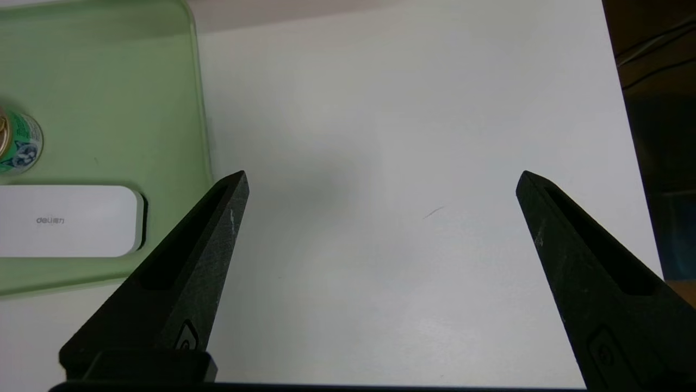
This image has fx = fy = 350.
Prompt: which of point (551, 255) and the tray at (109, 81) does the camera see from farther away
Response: The tray at (109, 81).

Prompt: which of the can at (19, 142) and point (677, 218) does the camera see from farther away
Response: Point (677, 218).

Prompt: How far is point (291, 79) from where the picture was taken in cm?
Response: 34.5 cm.

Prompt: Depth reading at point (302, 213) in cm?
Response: 33.1 cm.

